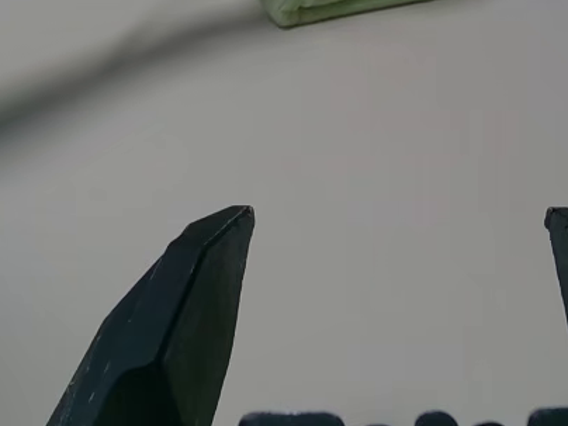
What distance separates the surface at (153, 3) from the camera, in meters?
0.526 meters.
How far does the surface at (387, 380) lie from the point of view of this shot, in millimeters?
189 millimeters.
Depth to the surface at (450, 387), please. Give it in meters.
0.184 meters.
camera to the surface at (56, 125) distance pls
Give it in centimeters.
35.6 centimeters.
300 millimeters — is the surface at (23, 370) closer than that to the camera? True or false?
True.
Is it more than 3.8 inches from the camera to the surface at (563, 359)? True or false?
True.
